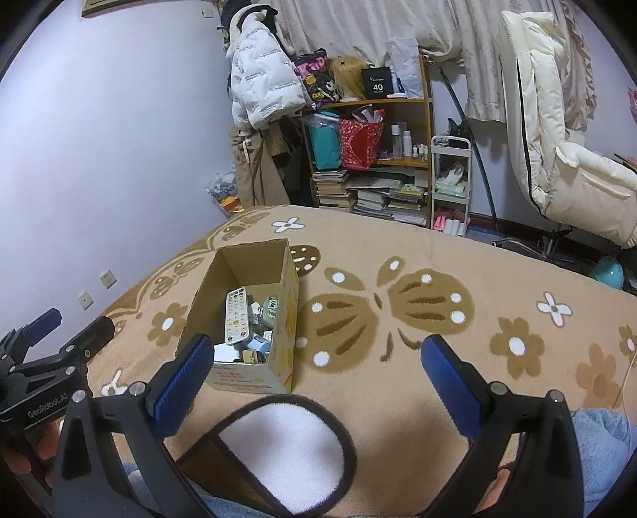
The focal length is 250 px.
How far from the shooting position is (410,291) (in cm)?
42.7

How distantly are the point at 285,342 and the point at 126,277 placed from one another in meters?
1.318

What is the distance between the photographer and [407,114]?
1058mm

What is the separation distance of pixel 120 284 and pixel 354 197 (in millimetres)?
1474

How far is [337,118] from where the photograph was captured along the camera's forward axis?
3.505 ft

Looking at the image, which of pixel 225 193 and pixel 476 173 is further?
pixel 225 193

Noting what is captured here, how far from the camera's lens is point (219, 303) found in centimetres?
42.1

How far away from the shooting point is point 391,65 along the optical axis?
84.2 cm

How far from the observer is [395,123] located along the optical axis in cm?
104.9

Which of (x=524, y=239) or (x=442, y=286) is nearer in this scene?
(x=442, y=286)

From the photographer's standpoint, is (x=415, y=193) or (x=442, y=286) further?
(x=415, y=193)

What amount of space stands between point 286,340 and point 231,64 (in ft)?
6.013

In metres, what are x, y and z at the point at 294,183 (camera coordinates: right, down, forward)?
(-0.139, -0.513, 1.496)

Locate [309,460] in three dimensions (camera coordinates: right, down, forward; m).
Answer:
(-0.009, 0.245, 0.236)

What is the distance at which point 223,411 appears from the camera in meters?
0.304

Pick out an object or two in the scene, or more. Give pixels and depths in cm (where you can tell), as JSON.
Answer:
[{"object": "open cardboard box", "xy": [287, 279]}, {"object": "white remote control", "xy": [236, 314], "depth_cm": 38.9}, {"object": "beige carpet", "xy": [398, 255], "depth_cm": 51.5}]

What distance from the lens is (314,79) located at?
3.214ft

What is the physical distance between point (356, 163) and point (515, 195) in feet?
3.089
